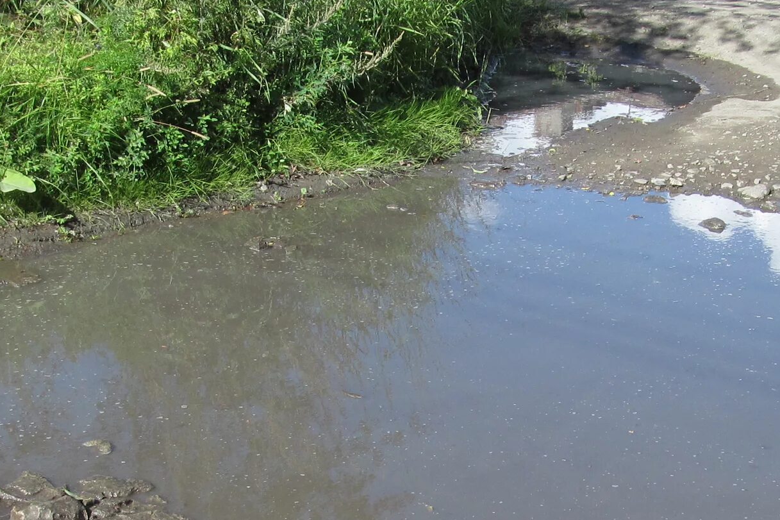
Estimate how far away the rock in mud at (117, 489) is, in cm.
408.2
